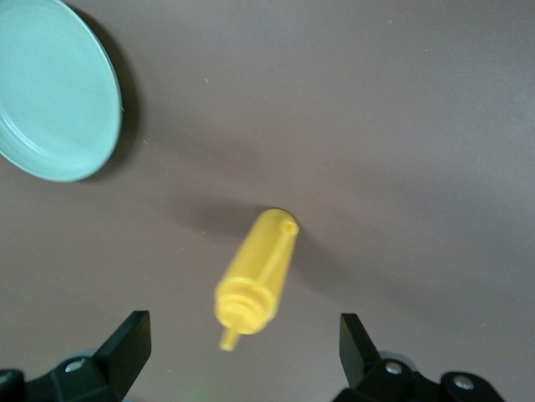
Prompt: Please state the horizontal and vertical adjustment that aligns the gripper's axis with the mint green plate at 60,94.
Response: left: 22.3 cm / up: 15.8 cm

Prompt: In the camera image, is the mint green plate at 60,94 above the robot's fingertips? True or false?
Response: true

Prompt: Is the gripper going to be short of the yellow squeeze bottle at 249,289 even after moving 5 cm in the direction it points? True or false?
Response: true

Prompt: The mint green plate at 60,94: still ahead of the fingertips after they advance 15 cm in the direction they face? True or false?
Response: true

